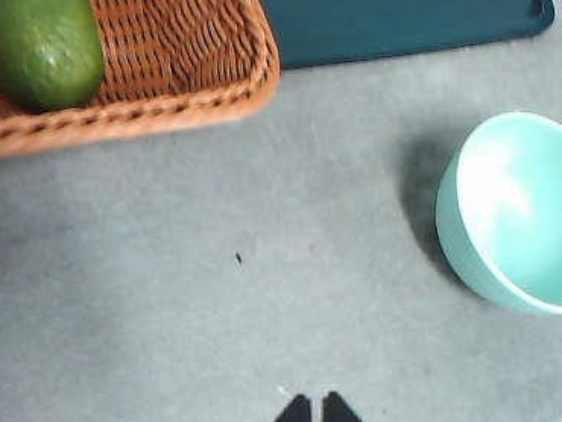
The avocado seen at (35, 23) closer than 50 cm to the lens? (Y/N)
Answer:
Y
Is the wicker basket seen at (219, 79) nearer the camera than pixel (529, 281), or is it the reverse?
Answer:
The wicker basket seen at (219, 79) and pixel (529, 281) differ in depth, and the closer of them is the wicker basket seen at (219, 79).
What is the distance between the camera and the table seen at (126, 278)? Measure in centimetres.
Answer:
Judging by eye, the table seen at (126, 278) is 33.9 cm from the camera.
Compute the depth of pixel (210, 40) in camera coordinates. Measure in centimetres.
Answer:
Pixel (210, 40) is at a depth of 36.1 cm.
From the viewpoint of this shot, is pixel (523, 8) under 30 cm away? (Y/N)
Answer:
N
